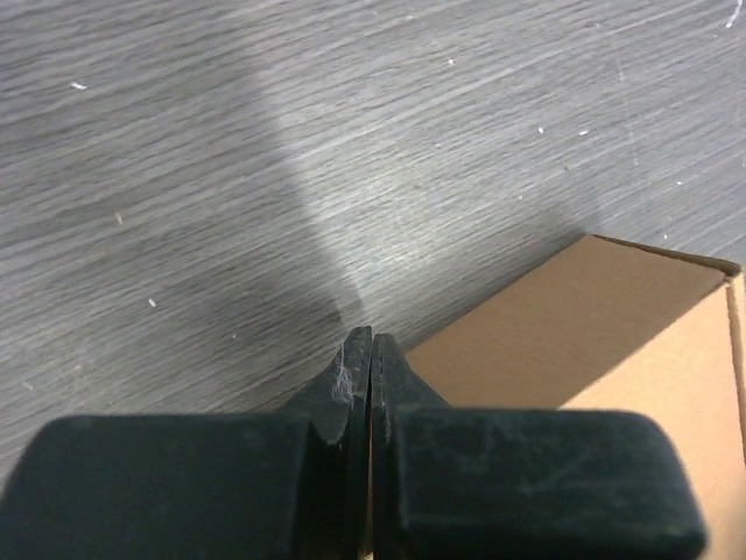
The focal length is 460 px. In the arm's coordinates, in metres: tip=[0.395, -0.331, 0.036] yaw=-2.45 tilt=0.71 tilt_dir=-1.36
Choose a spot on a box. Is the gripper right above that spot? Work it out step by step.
Box: pixel (620, 326)
Going straight down, the gripper lands at: (347, 315)
Error right in the picture ≈ 0.077 m
Error up in the picture ≈ 0.004 m
Picture right, in the arm's axes = (cos(yaw), sin(yaw)) = (cos(-2.45), sin(-2.45)) = (-0.770, -0.638)
Picture up, in the arm's axes = (-sin(yaw), cos(yaw)) = (0.638, -0.770)
Move = error right × picture right + error up × picture up = 0.077 × (-0.770, -0.638) + 0.004 × (0.638, -0.770) = (-0.057, -0.052) m
Goal = tip + move = (0.395, -0.331) + (-0.057, -0.052) = (0.338, -0.383) m
Length of the move = √((-0.057)² + (-0.052)²) = 0.077 m
Lined up (within 0.02 m)? 0.077 ≥ 0.02, so no
